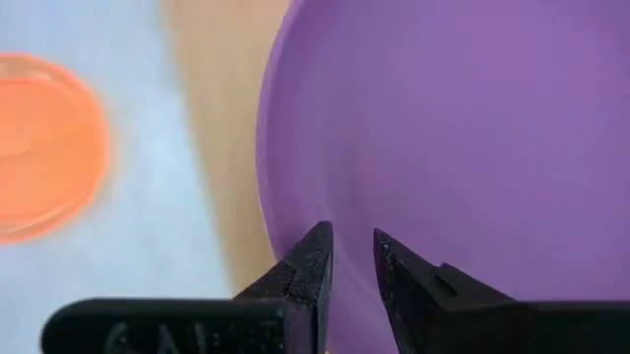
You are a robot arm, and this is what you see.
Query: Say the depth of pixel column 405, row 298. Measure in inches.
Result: The estimated depth of pixel column 405, row 298 from the camera is 2.9 in.
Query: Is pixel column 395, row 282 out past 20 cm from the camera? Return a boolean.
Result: False
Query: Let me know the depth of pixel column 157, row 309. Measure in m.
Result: In this image, the depth of pixel column 157, row 309 is roughly 0.036 m.
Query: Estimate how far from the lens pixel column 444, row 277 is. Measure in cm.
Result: The camera sees pixel column 444, row 277 at a depth of 6.6 cm.
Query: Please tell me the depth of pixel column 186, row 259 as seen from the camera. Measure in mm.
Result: In camera coordinates, pixel column 186, row 259 has a depth of 271 mm.
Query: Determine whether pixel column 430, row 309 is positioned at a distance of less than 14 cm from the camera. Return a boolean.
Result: True
